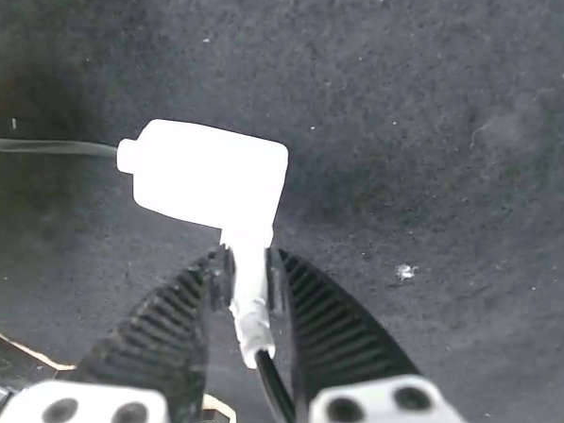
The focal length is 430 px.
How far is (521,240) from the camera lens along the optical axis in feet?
0.517

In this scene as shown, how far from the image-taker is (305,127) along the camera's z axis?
0.140 m

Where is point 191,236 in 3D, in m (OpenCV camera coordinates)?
(-0.037, 0.010, 0.174)

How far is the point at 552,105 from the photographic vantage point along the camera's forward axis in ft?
0.419

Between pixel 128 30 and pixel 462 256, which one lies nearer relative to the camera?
pixel 128 30

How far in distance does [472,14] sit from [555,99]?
0.037m

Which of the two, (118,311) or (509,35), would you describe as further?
(118,311)

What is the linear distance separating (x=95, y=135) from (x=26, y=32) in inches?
1.46

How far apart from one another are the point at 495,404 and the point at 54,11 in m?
0.255

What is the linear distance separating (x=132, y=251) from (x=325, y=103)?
0.105 metres

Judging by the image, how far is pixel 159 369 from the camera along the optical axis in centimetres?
7.7

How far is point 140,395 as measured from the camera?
7.0 cm

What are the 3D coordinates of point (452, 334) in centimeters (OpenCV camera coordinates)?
(7.5, 5.4, 19.3)

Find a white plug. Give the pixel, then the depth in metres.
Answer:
(208, 179), 0.134 metres

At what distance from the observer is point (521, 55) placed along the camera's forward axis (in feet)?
0.394

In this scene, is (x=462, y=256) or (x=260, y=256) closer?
(x=260, y=256)

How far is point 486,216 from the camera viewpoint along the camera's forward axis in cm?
15.3

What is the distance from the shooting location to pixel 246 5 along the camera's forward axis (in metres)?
0.119
